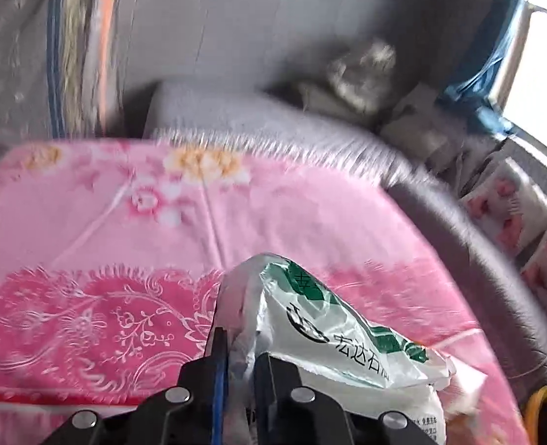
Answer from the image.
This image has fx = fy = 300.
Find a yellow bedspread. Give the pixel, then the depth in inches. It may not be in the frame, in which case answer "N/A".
N/A
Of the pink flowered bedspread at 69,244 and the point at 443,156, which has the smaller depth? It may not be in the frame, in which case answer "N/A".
The pink flowered bedspread at 69,244.
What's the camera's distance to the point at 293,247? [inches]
13.4 inches.
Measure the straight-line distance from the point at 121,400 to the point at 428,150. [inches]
67.8 inches.
